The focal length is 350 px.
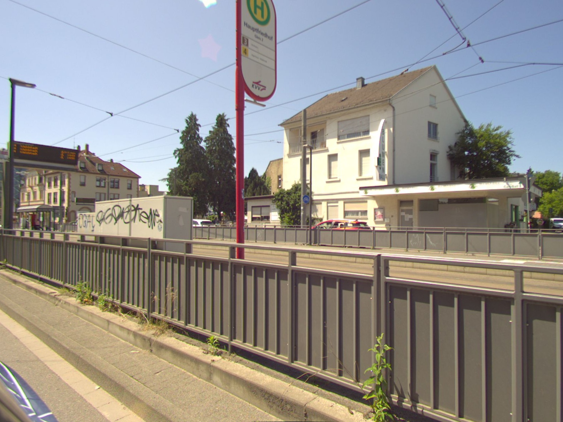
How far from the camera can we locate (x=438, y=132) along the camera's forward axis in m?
29.2

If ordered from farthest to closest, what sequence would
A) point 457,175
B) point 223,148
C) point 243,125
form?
point 223,148, point 457,175, point 243,125

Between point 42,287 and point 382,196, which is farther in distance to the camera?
point 382,196

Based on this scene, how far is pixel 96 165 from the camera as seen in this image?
77357mm

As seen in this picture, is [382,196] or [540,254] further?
[382,196]

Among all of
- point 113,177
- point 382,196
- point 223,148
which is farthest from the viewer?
point 113,177

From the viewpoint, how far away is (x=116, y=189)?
264 ft

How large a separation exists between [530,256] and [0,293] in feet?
44.3

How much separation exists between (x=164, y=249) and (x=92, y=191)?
82331mm

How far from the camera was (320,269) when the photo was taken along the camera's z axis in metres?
10.7

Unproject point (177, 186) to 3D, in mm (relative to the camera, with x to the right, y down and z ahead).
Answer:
(-13545, -3058, 46304)

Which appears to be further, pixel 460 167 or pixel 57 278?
pixel 460 167

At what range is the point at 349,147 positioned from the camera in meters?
28.1

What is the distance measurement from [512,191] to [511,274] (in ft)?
49.5

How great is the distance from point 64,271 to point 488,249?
39.0 feet

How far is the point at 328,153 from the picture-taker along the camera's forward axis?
2943cm

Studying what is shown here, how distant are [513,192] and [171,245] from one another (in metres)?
24.3

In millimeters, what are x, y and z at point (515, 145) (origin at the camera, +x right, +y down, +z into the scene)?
(19454, -5300, 28390)

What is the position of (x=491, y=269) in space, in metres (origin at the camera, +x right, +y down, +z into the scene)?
(5.53, 1.51, 9.05)

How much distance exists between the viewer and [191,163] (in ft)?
157

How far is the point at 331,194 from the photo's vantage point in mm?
28834

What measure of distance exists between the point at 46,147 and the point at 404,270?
10.9m

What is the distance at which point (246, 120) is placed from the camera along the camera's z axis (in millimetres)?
3383
